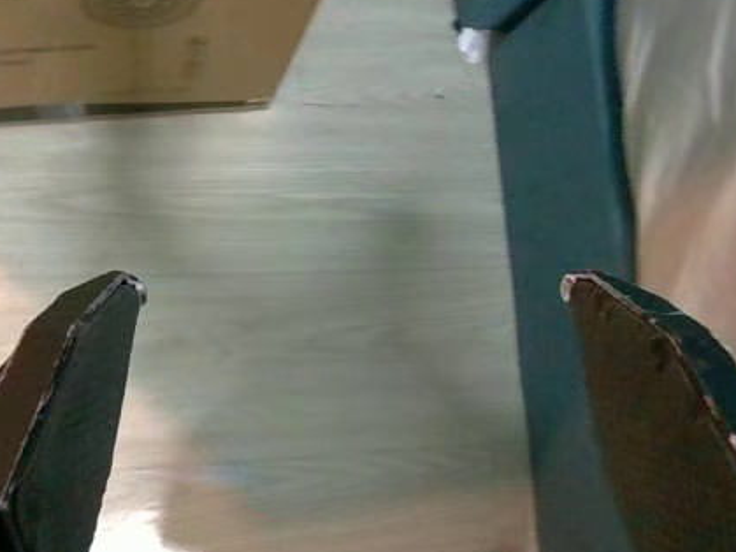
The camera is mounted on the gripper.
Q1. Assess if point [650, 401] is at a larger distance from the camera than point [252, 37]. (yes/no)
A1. No

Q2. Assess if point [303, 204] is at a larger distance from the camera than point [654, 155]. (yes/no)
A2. Yes

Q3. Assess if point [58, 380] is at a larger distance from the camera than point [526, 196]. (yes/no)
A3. No

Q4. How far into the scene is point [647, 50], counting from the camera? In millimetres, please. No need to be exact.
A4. 632 mm

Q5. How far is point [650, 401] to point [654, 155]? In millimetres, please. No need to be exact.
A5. 578 mm

